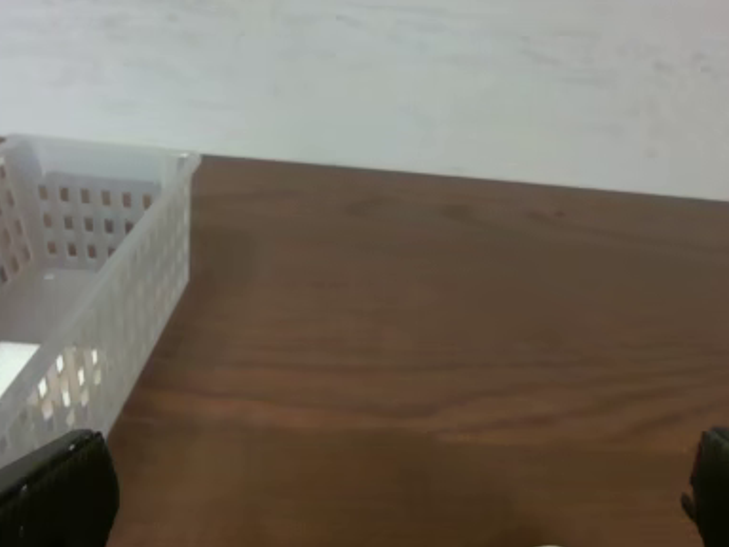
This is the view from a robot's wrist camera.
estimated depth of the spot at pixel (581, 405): 0.354 meters
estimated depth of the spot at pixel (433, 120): 0.584 meters
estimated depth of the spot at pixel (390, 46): 0.546 meters
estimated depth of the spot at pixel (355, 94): 0.571 meters
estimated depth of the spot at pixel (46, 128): 0.602 meters
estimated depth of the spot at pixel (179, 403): 0.334 meters
